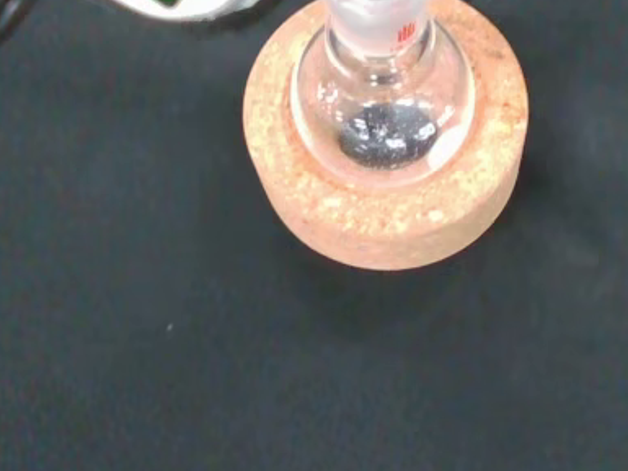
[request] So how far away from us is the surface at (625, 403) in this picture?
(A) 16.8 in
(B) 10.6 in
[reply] B
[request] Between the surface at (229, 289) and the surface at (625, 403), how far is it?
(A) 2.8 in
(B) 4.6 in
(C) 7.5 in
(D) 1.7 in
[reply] B
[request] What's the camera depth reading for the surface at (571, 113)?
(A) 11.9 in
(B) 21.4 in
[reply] A
